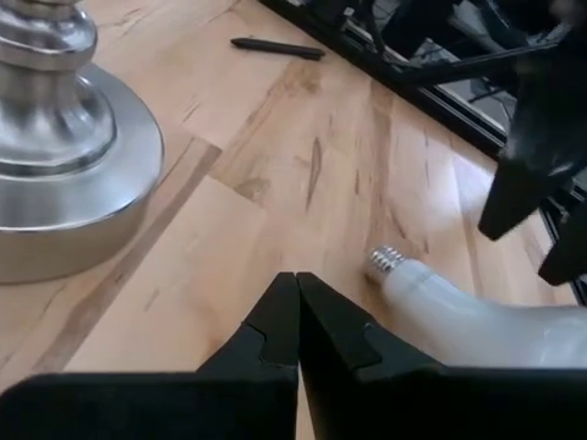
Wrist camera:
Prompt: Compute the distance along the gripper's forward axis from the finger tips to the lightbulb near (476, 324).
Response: The lightbulb near (476, 324): 7.6 centimetres.

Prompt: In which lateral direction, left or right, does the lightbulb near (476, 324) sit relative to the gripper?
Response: Hmm, right.

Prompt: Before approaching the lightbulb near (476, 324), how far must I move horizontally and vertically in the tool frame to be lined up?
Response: Go 10.1 centimetres right and 6.2 centimetres down.

